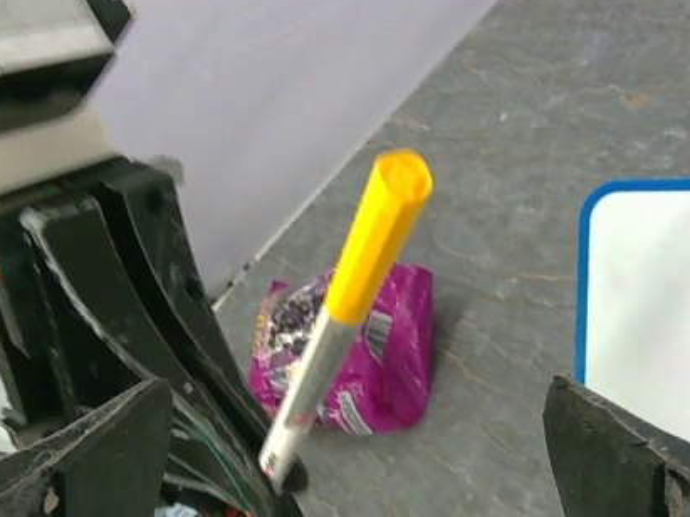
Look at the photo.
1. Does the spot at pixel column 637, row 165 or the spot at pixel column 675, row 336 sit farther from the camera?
the spot at pixel column 637, row 165
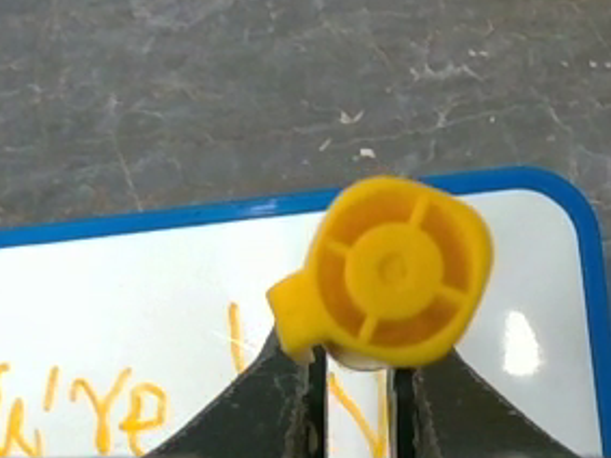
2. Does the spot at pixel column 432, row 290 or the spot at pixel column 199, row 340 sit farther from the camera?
the spot at pixel column 199, row 340
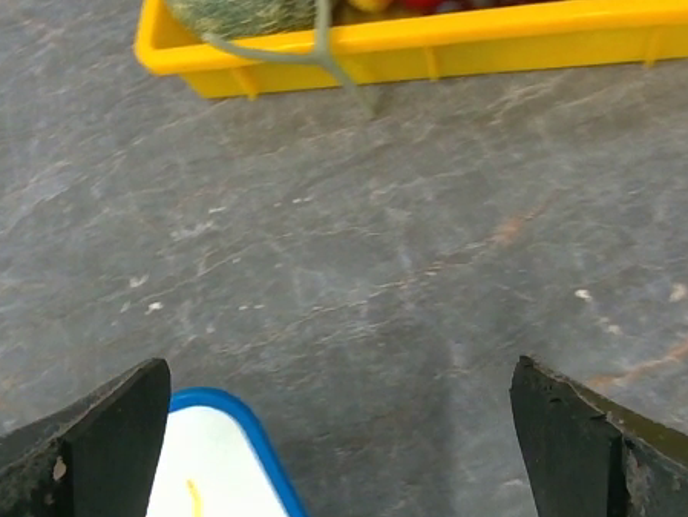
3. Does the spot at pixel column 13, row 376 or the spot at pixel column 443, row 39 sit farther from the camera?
the spot at pixel column 13, row 376
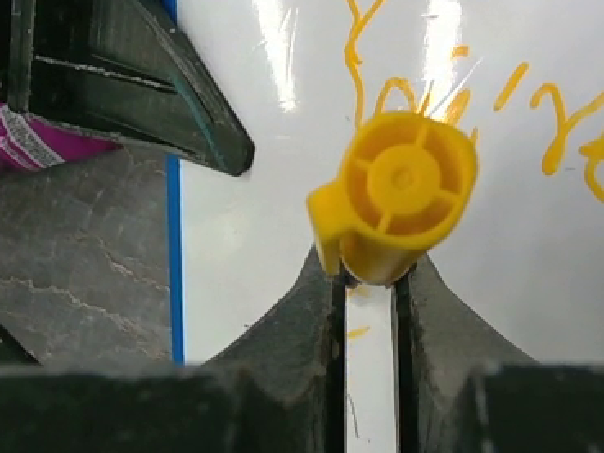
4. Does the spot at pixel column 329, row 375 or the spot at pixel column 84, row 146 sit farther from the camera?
the spot at pixel column 84, row 146
